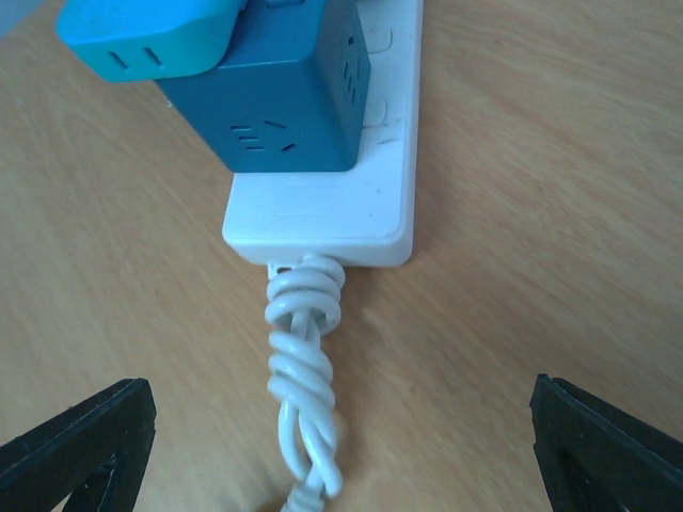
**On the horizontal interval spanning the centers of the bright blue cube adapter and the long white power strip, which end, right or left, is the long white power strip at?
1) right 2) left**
1) right

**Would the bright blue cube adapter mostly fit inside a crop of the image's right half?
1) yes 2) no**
2) no

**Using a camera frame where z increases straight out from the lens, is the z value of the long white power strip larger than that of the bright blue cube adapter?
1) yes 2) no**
1) yes

